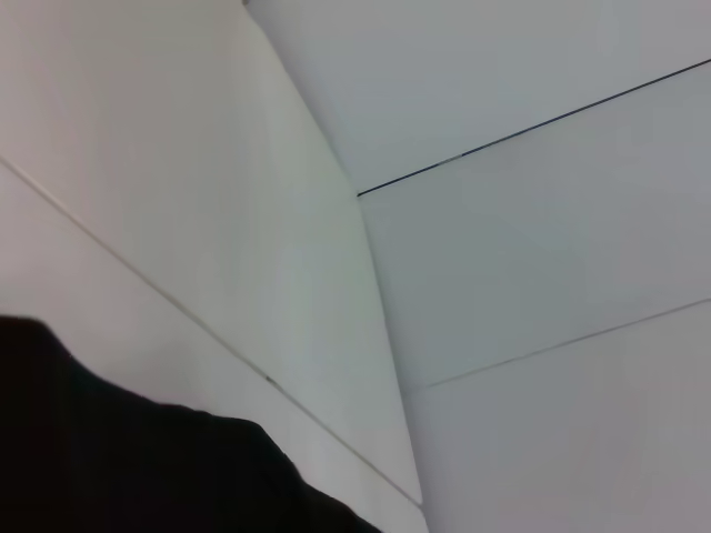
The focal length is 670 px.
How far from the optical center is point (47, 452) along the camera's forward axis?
0.879 feet

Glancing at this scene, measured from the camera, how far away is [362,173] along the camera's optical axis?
3.834 feet

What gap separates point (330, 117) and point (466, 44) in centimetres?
23.3

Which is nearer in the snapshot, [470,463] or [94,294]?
[94,294]

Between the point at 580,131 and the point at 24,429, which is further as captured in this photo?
the point at 580,131

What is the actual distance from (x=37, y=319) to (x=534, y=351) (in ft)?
2.541

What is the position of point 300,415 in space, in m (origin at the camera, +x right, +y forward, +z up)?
(-0.041, 0.593, -0.127)

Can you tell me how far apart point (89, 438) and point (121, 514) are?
37 millimetres

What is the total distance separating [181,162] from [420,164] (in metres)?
0.685

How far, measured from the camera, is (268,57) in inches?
36.51

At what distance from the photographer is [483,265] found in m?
1.053

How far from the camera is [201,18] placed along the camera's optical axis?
2.309 ft

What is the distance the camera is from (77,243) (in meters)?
0.364

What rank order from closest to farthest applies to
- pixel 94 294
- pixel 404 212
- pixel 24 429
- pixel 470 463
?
pixel 24 429 < pixel 94 294 < pixel 470 463 < pixel 404 212

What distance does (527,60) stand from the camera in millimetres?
1036

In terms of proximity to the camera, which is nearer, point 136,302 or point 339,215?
point 136,302

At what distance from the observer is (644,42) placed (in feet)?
3.380

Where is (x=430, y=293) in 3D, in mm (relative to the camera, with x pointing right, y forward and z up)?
(131, 1070, -37)

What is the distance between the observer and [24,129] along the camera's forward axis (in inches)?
14.00

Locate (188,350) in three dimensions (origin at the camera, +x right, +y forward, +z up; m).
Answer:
(-0.103, 0.439, -0.052)

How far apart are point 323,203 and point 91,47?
0.508m

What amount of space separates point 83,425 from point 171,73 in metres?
0.367

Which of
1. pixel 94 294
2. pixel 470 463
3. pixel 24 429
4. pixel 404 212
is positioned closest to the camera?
pixel 24 429
